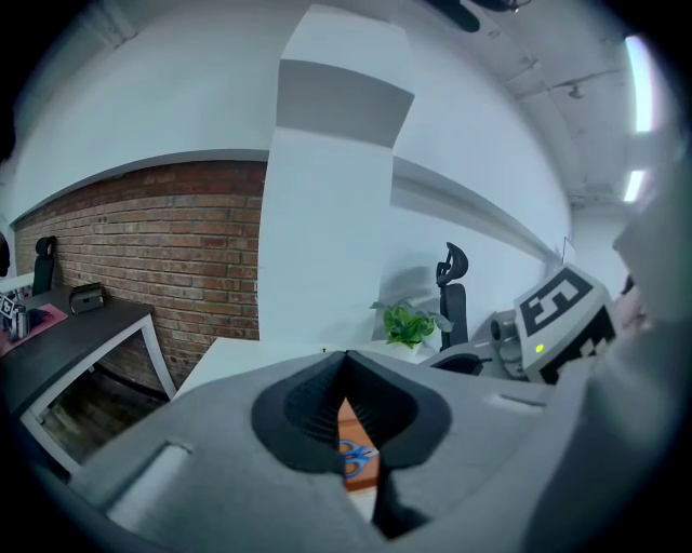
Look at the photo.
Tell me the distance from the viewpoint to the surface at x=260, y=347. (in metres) 0.488 m from the camera.
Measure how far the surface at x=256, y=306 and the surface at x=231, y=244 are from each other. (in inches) That's roughly 11.7 in.
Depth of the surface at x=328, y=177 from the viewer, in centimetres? Depth: 47.1 cm.
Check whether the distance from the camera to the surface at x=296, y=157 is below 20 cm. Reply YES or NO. NO
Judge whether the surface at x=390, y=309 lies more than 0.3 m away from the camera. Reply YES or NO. YES
